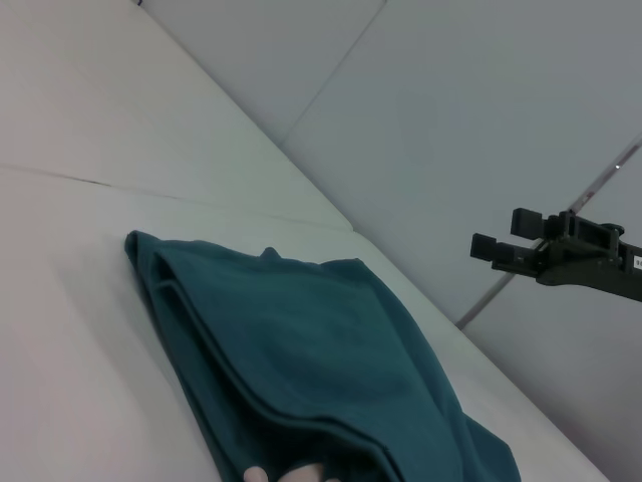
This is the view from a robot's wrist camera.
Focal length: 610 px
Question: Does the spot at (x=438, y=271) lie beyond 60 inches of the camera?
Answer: no

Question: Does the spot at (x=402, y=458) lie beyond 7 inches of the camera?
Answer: yes

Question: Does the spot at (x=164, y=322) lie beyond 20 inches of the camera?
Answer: no

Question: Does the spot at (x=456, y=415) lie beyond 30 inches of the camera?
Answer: no

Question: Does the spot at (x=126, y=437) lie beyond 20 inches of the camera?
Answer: no

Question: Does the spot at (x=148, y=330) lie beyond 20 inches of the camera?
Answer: no

